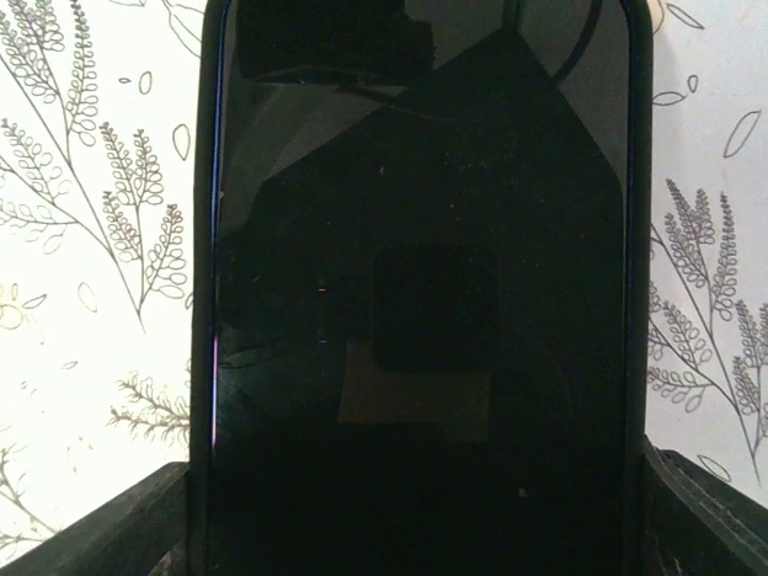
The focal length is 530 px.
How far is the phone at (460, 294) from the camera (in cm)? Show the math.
Actual span ≈ 7.5 cm
Edge pixels: (195, 291), (646, 297)
Span in pixels = √((646 - 195)² + (297 - 291)²) = 451 px
Distance from the camera = focal length · actual span / span in pixels = 530 · 7.5 / 451 = 8.8 cm
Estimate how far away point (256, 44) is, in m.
0.087
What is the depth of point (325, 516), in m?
0.087
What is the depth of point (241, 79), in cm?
8.6
